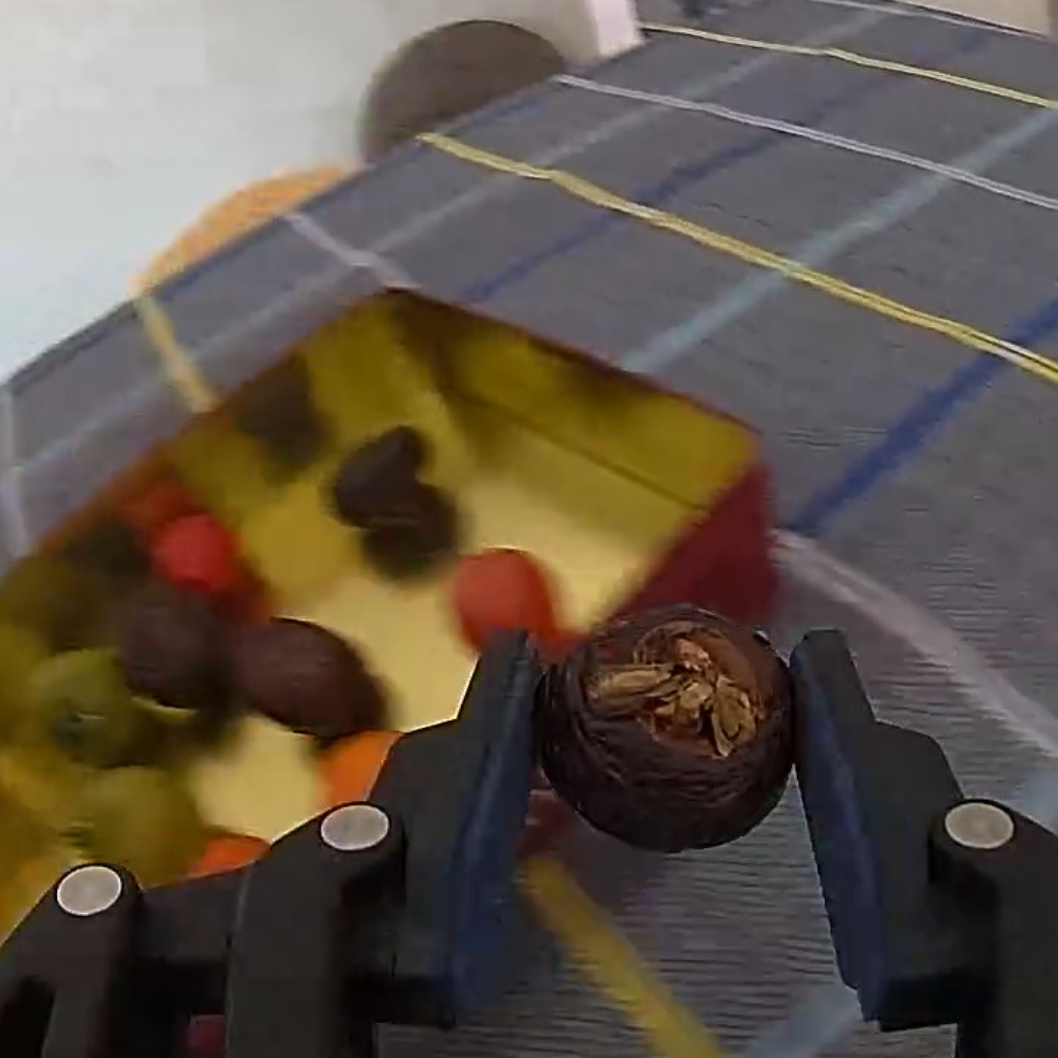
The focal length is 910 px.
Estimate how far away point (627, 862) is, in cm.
18.7
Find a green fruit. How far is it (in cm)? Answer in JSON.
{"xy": [85, 709], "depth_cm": 21.4}
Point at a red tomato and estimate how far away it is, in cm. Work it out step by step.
Position in the image: (502, 590)
Endpoints: (452, 600), (553, 600)
Apparent span = 553 - 452 = 101 px
True span: about 2.6 cm
Depth = focal length * true span / apparent span = 910 * 2.6 / 101 = 23.4 cm
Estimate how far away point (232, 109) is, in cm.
147.2
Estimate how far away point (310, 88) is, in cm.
154.0
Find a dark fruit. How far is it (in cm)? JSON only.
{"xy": [665, 722], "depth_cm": 10.7}
